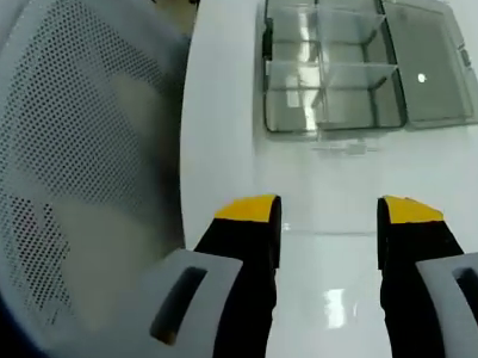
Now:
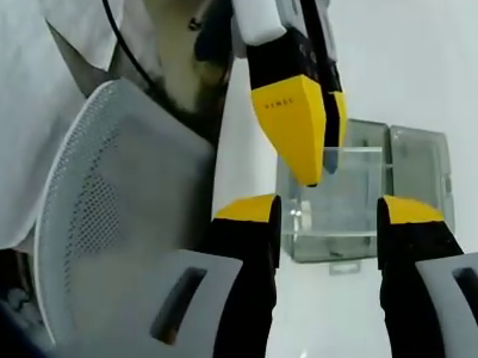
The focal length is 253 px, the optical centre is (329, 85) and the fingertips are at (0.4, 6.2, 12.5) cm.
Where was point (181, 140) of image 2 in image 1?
[151, 16]
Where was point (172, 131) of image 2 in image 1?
[142, 5]
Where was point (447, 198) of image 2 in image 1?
[468, 72]
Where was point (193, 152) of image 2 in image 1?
[165, 36]
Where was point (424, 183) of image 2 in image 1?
[434, 50]
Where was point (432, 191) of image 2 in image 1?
[445, 61]
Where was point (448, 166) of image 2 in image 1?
[461, 39]
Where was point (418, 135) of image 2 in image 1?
[417, 1]
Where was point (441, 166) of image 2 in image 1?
[452, 37]
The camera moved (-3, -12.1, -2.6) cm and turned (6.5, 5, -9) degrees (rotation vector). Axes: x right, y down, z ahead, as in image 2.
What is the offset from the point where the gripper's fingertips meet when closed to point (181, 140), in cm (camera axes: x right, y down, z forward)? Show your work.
Match in image 1: (151, 16)
Lens distortion: too large to triangulate
Depth by eye ≈ 20.1 cm
Right of the camera ≈ -13.7 cm
Down from the camera ≈ 5.0 cm
Offset = (right, down, depth) - fingertips = (-13.7, 5.0, 20.1) - (0.4, 6.2, 12.5) = (-14.1, -1.2, 7.6) cm
If I closed now, would that point be between the fingertips? no
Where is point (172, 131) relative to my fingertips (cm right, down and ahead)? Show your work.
Match in image 1: (142, 5)
Lens distortion: too large to triangulate
Depth by eye ≈ 18.4 cm
Right of the camera ≈ -13.5 cm
Down from the camera ≈ 3.9 cm
Offset = (right, down, depth) - fingertips = (-13.5, 3.9, 18.4) - (0.4, 6.2, 12.5) = (-13.9, -2.3, 5.9) cm
If I closed now, would that point be between the fingertips? no
